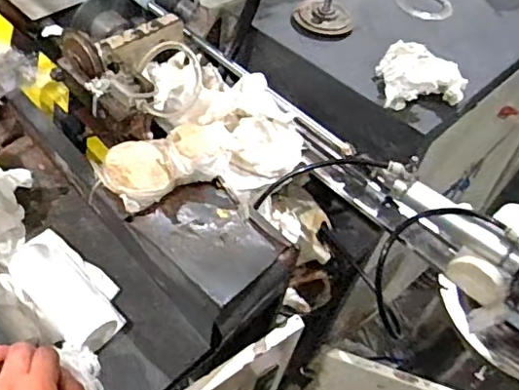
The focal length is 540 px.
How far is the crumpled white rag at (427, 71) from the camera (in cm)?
79.6
